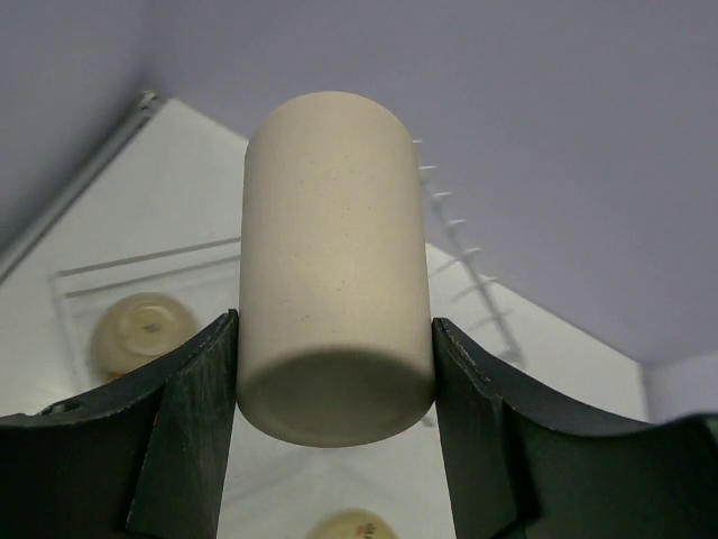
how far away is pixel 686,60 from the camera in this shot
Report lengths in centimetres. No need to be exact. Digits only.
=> 49
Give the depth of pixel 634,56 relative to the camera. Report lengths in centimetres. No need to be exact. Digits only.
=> 50
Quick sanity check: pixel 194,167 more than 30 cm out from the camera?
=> yes
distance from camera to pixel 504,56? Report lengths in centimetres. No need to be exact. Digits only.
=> 54
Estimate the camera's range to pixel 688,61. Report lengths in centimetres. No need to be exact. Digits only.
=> 49
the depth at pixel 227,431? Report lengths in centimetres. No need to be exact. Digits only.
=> 12
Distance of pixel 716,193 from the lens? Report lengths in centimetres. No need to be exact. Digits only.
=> 61
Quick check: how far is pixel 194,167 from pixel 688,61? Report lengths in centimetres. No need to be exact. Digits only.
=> 67
